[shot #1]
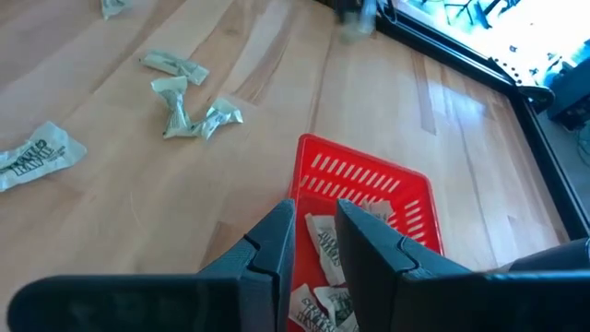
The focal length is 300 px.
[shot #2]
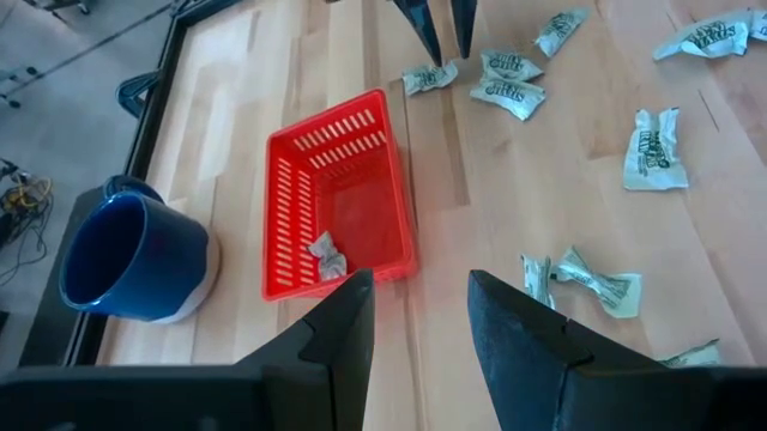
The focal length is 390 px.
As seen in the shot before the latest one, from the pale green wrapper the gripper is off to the right.
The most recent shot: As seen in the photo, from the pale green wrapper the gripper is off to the left.
